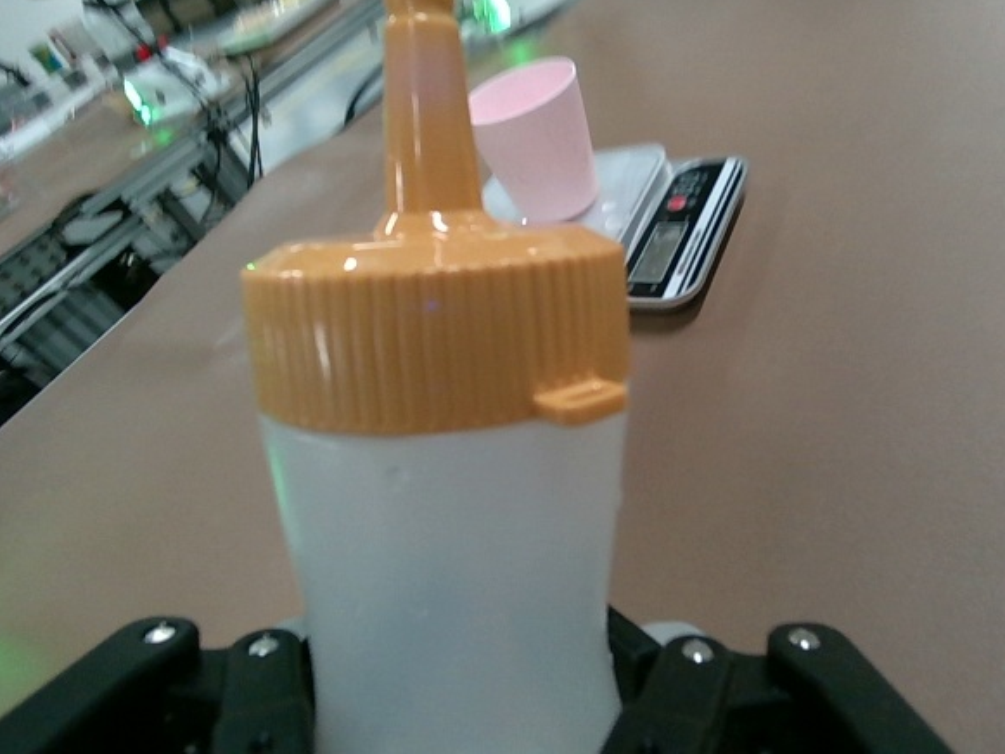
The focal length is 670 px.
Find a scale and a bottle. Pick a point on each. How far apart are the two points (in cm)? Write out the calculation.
Scale: pixel (668, 210), depth ~ 43.7 cm
Bottle: pixel (441, 355), depth ~ 7.6 cm
Difference across the image ~ 12.8 cm
Depth difference = 43.7 - 7.6 = 36.1 cm
Distance = sqrt(difference across the image**2 + depth difference**2) = sqrt(12.8**2 + 36.1**2) = 38.3 cm
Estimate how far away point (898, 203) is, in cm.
39.0
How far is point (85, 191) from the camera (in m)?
1.310
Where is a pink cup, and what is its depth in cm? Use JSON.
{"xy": [533, 144], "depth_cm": 39.6}
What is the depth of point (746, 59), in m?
0.605
